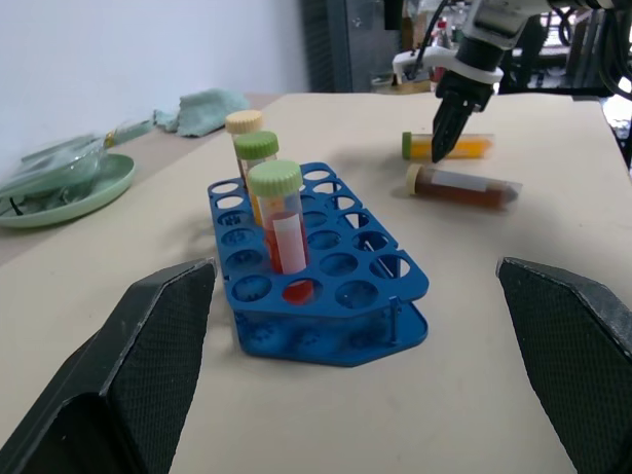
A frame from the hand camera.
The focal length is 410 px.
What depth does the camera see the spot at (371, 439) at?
219 millimetres.
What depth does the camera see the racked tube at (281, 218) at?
269 millimetres.
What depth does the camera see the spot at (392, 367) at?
260 millimetres.
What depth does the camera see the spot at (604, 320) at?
64 millimetres.
